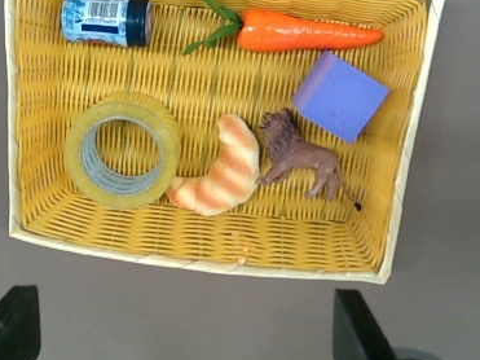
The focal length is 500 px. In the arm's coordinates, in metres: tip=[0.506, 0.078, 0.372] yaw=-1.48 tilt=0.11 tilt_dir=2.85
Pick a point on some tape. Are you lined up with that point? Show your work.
Tape: at (110, 188)
Where the gripper would land: (225, 97)
Gap right in the picture ≈ -0.116 m
Gap up in the picture ≈ -0.084 m
Picture right, in the arm's axes = (cos(yaw), sin(yaw)) = (cos(-1.48), sin(-1.48)) = (0.091, -0.996)
Picture up, in the arm's axes = (-sin(yaw), cos(yaw)) = (0.996, 0.091)
Move = gap right * picture right + gap up * picture up = -0.116 * (0.091, -0.996) + (-0.084) * (0.996, 0.091) = (-0.094, 0.108) m
New position = tip + move = (0.506, 0.078) + (-0.094, 0.108) = (0.412, 0.186) m
Distance to move = sqrt((-0.094)^2 + 0.108^2) = 0.143 m
Lined up (within 0.02 m)? 0.143 >= 0.02, so no
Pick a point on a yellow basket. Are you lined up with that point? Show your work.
Yellow basket: at (282, 233)
Where the gripper would land: (225, 97)
Gap right in the picture ≈ 0.060 m
Gap up in the picture ≈ -0.143 m
Picture right, in the arm's axes = (cos(yaw), sin(yaw)) = (cos(-1.48), sin(-1.48)) = (0.091, -0.996)
Picture up, in the arm's axes = (-sin(yaw), cos(yaw)) = (0.996, 0.091)
Move = gap right * picture right + gap up * picture up = 0.060 * (0.091, -0.996) + (-0.143) * (0.996, 0.091) = (-0.137, -0.073) m
New position = tip + move = (0.506, 0.078) + (-0.137, -0.073) = (0.369, 0.005) m
Distance to move = sqrt((-0.137)^2 + (-0.073)^2) = 0.155 m
Lined up (within 0.02 m)? 0.155 >= 0.02, so no
